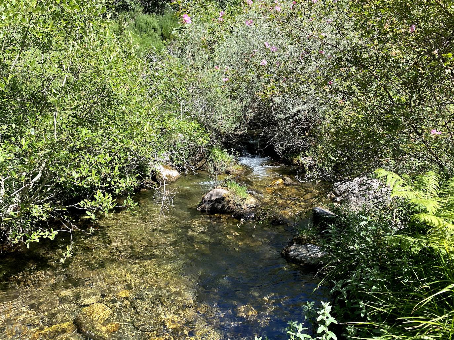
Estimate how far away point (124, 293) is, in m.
4.844
